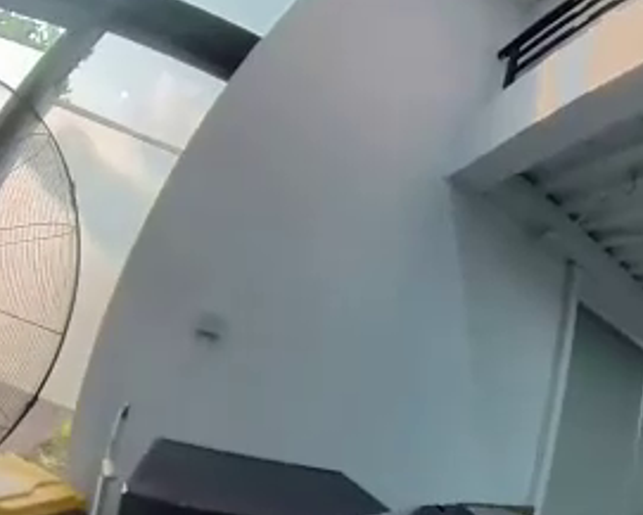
**What's the depth to the machine at (236, 513) (metres)? Roughly is fine. Digits only.**
0.6

**Ranking the spot at pixel (632, 67) and the spot at pixel (556, 262) by distance from the camera, which comes out farther?**
spot at pixel (556, 262)

**Estimate the distance from the camera to the spot at pixel (508, 88). (Unit: metres) Roughly is fine. Digits only.**
1.7

**hey which is further back, the spot at pixel (637, 141) or the spot at pixel (556, 257)**
spot at pixel (556, 257)

**Depth to the spot at pixel (409, 459), please. (Unit: metres) Roughly is fine. Digits only.**
1.4

**distance from camera to the spot at pixel (383, 162) (metres)? Roughly is fine. Digits only.**
1.8

**Give an estimate of the distance between the machine at (236, 513) and the spot at pixel (556, 262). (Unit: metres) Roughly is fine. Digits only.**
2.4

